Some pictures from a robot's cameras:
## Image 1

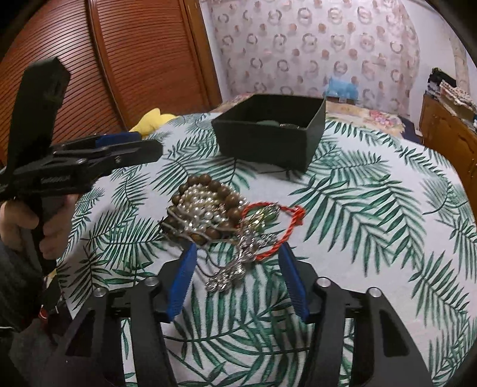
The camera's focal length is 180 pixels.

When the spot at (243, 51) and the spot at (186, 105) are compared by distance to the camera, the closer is the spot at (186, 105).
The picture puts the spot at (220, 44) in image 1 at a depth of 162.8 cm.
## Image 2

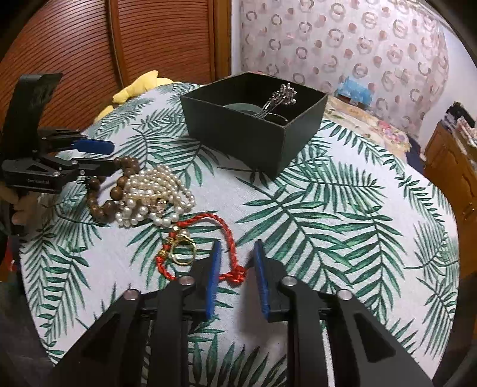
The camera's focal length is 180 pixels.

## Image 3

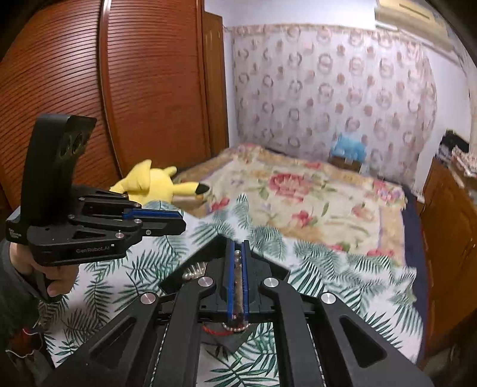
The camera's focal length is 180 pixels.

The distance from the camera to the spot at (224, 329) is 20.3 cm.
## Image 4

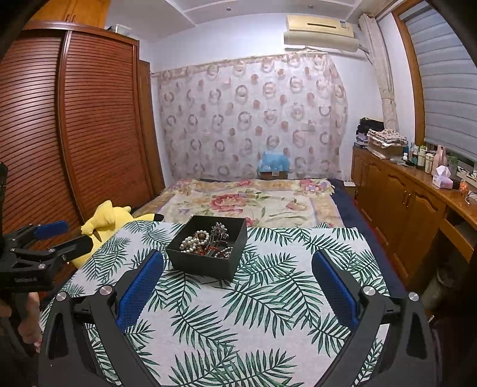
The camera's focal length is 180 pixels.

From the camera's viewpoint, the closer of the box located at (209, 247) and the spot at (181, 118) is the box located at (209, 247).
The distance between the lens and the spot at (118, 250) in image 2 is 12.9 cm.
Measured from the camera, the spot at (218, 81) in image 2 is 19.9 cm away.
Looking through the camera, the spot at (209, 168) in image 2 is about 18.1 cm away.
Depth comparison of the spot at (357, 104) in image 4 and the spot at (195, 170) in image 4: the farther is the spot at (195, 170) in image 4.
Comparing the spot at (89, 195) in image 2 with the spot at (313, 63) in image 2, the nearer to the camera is the spot at (89, 195) in image 2.
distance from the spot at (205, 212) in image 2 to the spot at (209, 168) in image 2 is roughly 5.1 cm
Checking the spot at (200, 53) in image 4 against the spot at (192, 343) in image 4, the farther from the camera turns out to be the spot at (200, 53) in image 4.
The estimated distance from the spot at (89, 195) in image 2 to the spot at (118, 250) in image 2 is 8.1 cm.
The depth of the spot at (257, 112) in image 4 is 192.0 cm.
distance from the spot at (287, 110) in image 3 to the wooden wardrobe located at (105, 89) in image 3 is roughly 172.6 cm
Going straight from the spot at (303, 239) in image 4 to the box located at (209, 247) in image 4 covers 20.8 cm.
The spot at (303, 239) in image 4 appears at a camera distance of 38.8 cm.
